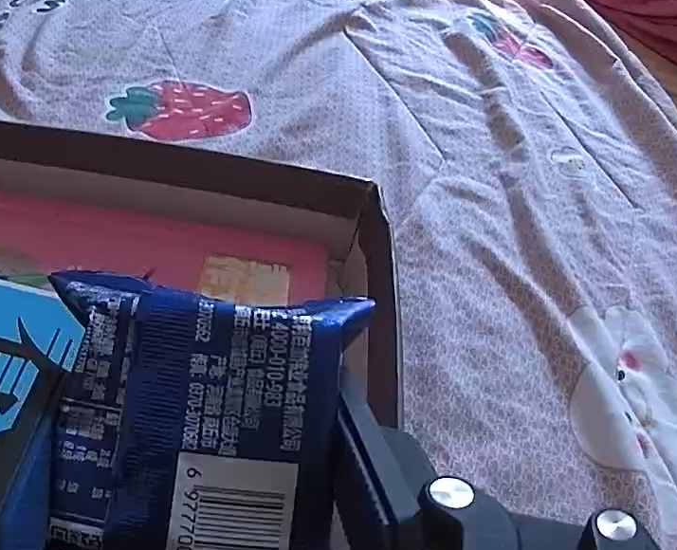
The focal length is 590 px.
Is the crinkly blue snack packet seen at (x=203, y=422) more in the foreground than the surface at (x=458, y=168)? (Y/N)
Y
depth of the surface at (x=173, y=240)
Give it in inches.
8.3 in
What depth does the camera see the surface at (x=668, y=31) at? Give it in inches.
20.9 in
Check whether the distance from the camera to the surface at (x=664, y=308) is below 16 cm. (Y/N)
N
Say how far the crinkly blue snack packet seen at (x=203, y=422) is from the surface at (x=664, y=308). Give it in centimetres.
23.8 cm
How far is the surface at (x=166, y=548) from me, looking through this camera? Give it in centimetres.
8.8 cm
